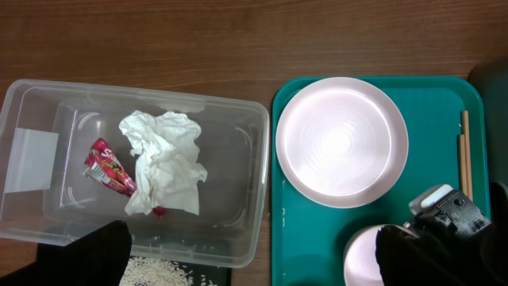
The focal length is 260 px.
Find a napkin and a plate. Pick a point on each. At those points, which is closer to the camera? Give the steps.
Napkin: at (163, 162), depth ≈ 32.7 cm
Plate: at (341, 141), depth ≈ 38.4 cm
Compare the depths: 32.7 < 38.4
Answer: napkin
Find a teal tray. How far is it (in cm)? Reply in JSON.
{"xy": [432, 96], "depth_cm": 38.7}
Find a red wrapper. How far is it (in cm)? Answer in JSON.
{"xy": [109, 168], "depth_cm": 35.1}
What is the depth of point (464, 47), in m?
0.395
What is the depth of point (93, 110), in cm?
39.1
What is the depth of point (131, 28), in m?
0.420
